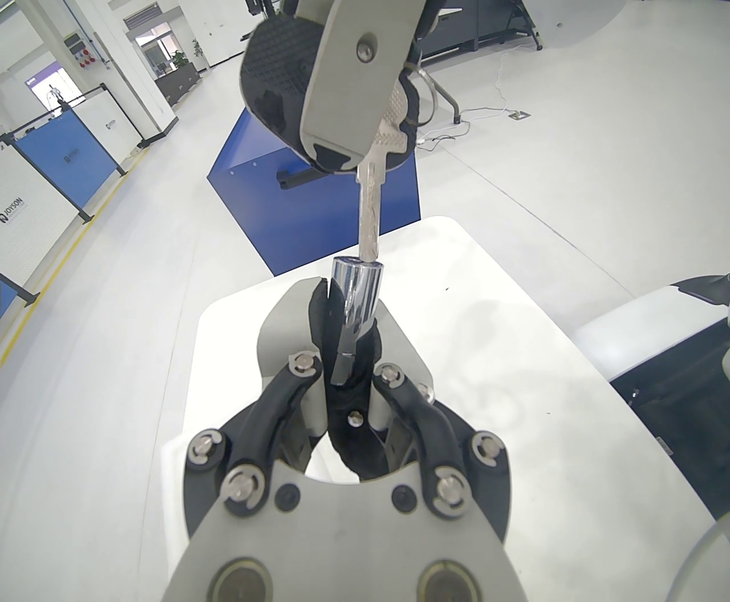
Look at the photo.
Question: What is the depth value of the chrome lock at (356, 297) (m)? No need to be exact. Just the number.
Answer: 0.10

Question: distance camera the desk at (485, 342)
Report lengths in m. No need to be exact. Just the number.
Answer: 0.40

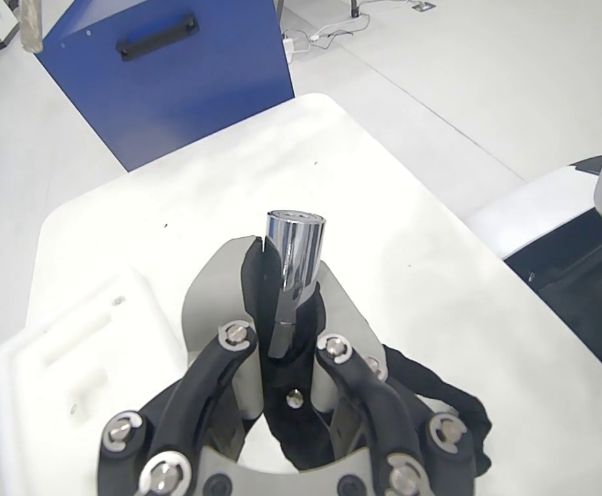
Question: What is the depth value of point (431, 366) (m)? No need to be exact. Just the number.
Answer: 0.29

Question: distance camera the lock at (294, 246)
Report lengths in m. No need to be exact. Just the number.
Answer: 0.11

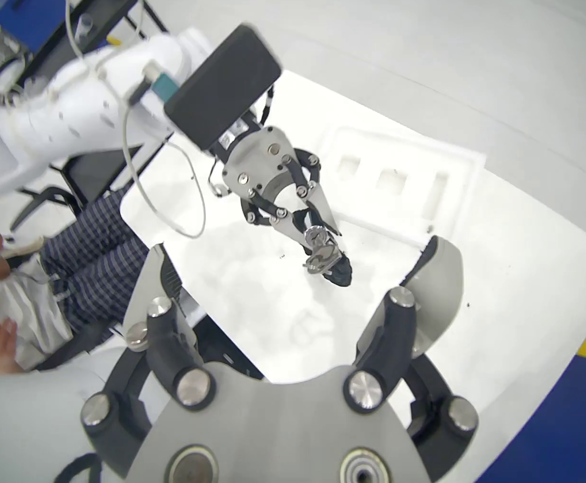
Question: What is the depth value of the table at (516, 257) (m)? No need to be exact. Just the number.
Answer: 0.41

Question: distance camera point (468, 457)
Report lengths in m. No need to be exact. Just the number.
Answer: 0.38

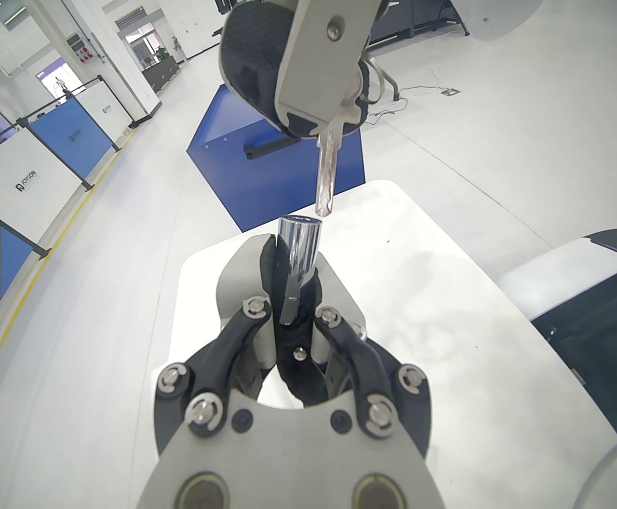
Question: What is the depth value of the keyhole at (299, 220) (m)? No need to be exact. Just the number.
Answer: 0.11

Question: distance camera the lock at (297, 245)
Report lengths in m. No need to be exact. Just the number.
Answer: 0.11

